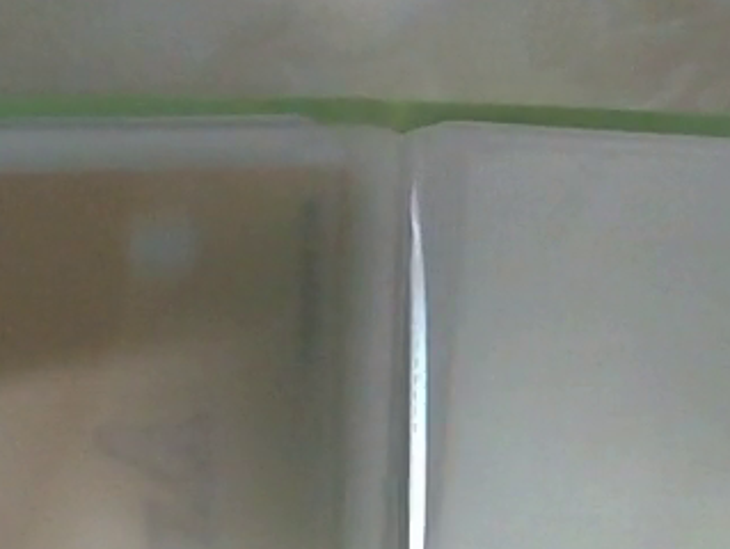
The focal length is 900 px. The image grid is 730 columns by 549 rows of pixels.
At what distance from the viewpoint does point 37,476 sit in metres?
0.128

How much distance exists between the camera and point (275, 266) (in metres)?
0.140

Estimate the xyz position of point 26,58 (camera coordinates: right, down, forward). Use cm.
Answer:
(-4.2, -2.7, 11.7)

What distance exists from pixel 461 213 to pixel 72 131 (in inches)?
2.15

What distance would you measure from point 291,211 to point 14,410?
49 mm

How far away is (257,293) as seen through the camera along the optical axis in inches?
5.50

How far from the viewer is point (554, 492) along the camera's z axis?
0.459 feet

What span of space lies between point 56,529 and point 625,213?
95mm

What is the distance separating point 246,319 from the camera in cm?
14.0

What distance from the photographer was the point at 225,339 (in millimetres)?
139

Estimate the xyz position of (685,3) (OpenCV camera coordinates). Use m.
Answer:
(0.062, -0.053, 0.176)

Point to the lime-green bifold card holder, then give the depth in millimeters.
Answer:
[602,403], 137 millimeters

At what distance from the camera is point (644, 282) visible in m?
0.133

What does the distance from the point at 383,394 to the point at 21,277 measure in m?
0.057

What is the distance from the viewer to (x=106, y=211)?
12.6 centimetres
